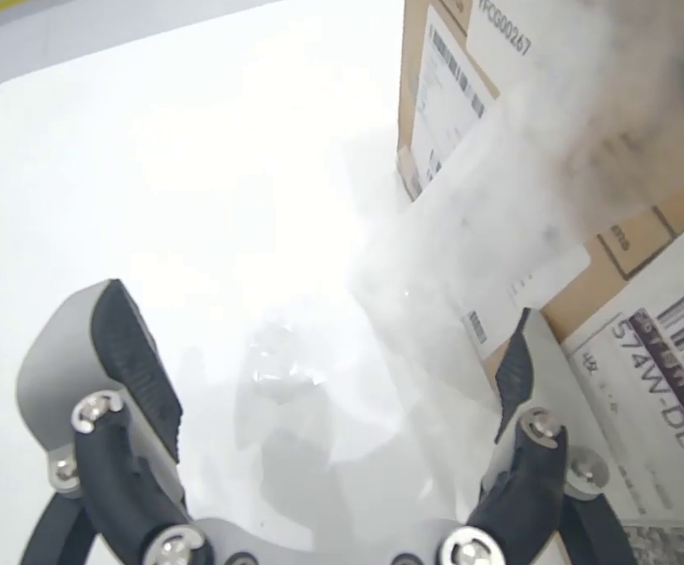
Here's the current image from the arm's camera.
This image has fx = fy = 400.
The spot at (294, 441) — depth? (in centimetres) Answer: Looks like 16.8 cm.
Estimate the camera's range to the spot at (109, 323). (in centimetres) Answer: Depth: 9.0 cm.
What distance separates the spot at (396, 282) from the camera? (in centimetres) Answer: Approximately 19.7 cm.
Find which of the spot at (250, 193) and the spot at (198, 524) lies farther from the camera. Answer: The spot at (250, 193) is farther.
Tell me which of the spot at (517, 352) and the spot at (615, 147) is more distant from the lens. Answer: The spot at (517, 352) is the farther one.
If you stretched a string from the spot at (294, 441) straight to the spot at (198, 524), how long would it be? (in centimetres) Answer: About 10.9 cm, straight-line.
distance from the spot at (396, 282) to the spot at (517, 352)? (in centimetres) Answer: About 9.3 cm apart.
